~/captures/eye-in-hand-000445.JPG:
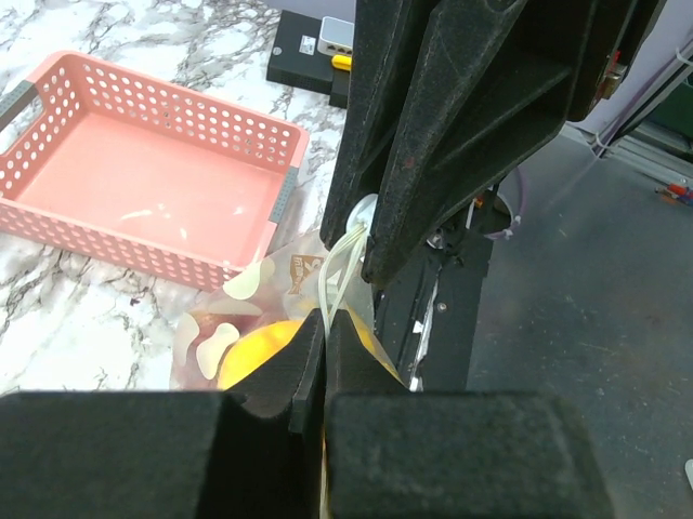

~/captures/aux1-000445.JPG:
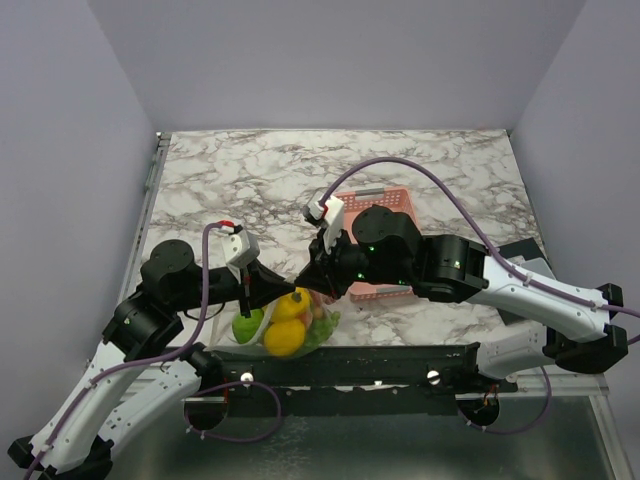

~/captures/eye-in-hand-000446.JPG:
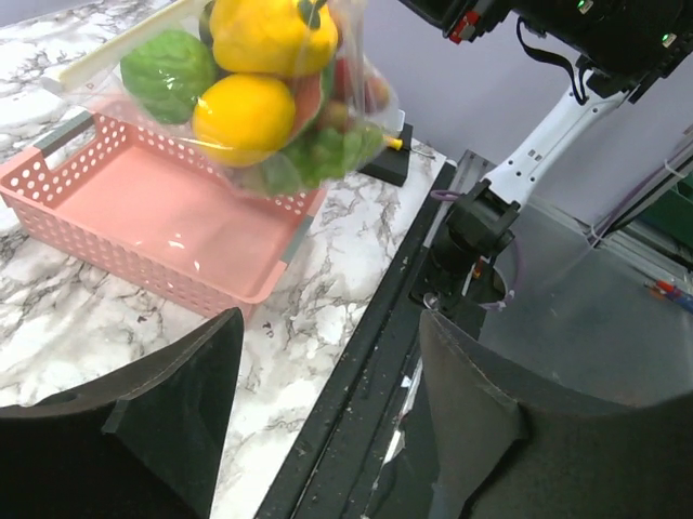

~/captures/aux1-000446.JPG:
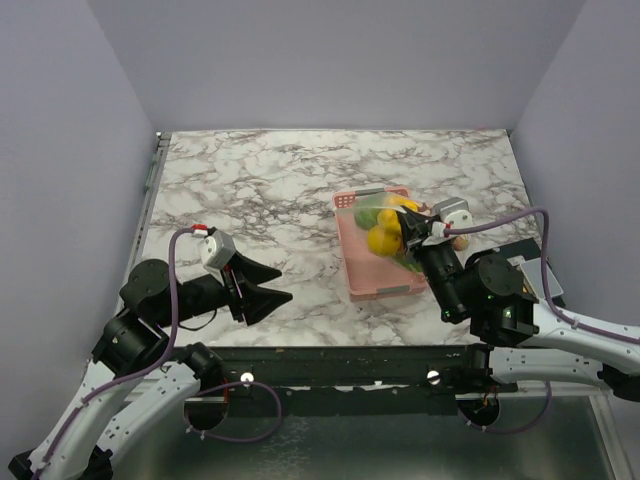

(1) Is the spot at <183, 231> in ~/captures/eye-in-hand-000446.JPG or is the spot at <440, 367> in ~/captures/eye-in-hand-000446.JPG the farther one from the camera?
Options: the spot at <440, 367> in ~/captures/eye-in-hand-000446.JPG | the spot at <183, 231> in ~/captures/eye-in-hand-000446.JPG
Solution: the spot at <183, 231> in ~/captures/eye-in-hand-000446.JPG
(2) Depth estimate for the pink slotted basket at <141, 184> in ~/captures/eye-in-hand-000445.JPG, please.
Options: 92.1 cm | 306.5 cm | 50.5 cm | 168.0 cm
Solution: 50.5 cm
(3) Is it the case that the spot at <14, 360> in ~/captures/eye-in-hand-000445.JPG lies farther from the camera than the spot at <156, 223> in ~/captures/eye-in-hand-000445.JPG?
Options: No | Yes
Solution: No
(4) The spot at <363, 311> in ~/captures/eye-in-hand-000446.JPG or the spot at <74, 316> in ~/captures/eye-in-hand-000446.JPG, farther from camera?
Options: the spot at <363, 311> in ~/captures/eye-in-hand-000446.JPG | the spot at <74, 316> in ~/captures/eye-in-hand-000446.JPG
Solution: the spot at <363, 311> in ~/captures/eye-in-hand-000446.JPG
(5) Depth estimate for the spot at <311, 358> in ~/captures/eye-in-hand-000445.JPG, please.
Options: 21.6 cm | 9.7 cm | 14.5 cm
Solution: 9.7 cm
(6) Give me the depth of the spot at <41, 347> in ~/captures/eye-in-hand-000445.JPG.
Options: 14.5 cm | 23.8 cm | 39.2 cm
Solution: 39.2 cm
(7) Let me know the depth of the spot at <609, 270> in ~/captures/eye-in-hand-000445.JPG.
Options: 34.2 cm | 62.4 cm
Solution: 62.4 cm
